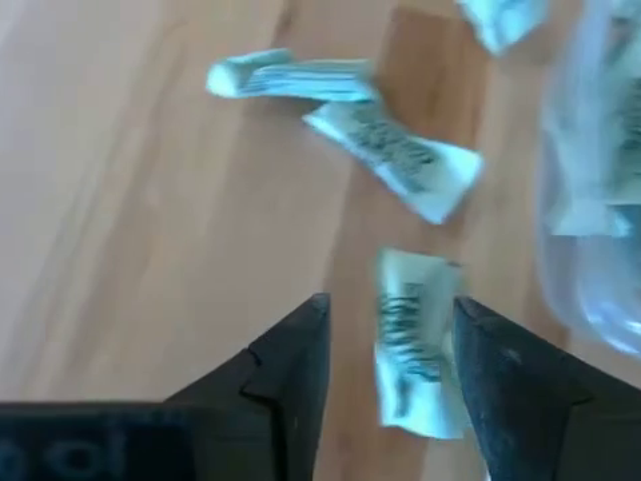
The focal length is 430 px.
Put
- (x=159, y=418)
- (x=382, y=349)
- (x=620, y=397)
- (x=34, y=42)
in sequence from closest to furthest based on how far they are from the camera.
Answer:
(x=159, y=418) → (x=620, y=397) → (x=382, y=349) → (x=34, y=42)

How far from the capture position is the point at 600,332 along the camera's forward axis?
0.474 ft

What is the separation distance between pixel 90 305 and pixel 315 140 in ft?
0.307

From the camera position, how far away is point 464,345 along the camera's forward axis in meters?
0.101

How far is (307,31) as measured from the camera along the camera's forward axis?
17.7cm

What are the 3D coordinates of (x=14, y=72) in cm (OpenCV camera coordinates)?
(-11.0, -6.1, 16.6)

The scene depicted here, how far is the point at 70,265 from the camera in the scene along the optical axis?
14.6 centimetres

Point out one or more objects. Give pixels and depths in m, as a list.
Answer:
- bin wall [596,307]: 0.147 m
- packet [411,342]: 0.134 m

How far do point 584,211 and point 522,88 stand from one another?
61 mm

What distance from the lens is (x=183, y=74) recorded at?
16.8 centimetres

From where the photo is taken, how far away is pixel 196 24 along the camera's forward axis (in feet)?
0.575

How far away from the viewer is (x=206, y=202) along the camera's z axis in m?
0.154

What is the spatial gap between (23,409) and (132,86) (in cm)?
15.4

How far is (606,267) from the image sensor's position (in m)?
0.150

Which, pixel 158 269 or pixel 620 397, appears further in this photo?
pixel 158 269

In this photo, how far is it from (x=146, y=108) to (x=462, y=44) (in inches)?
5.07

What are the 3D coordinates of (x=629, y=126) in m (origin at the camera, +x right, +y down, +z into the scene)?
(0.111, -0.041, 0.145)

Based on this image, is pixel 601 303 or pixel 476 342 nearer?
pixel 476 342
